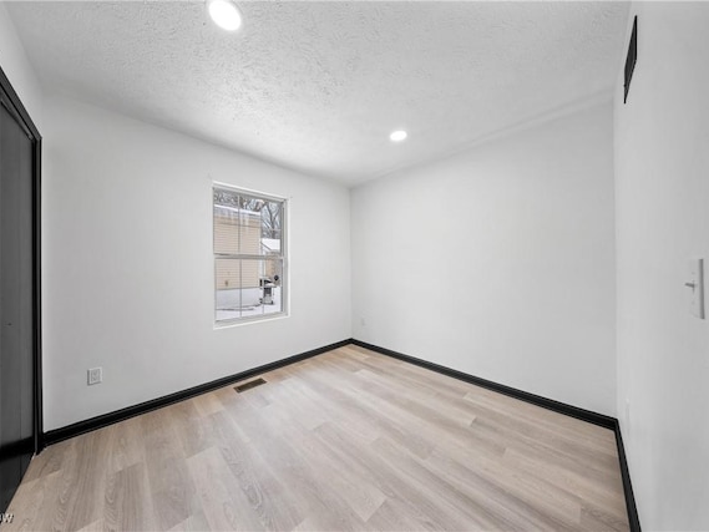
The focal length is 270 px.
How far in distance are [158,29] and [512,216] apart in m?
2.84

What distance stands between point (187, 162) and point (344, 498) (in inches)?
113

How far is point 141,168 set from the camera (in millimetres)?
2226

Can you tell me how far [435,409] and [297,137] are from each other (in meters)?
2.74

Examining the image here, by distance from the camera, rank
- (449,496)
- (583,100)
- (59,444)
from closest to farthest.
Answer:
(449,496)
(59,444)
(583,100)

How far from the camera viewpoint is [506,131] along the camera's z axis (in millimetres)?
2549

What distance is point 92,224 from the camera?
1.98 metres

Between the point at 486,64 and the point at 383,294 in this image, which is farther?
the point at 383,294

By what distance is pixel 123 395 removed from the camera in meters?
2.11

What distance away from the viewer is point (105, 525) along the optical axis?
125cm

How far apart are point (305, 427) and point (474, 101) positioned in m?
2.79

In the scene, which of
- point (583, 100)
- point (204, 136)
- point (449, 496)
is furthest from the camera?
point (204, 136)

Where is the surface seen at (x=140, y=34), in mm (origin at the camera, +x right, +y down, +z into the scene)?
(-1162, -1252, 1418)

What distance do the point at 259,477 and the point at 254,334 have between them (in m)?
1.63

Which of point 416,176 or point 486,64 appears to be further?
point 416,176

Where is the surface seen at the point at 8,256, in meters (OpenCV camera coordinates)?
(-1.77, -0.05, 1.30)

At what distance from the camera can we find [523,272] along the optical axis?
2.49m

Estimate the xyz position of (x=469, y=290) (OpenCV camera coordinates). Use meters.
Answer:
(1.16, 0.25, 2.85)

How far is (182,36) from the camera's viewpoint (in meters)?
1.44

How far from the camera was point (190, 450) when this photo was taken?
1.77 m

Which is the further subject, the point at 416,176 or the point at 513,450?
the point at 416,176

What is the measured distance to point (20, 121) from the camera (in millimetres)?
1461

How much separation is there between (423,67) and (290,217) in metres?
2.17
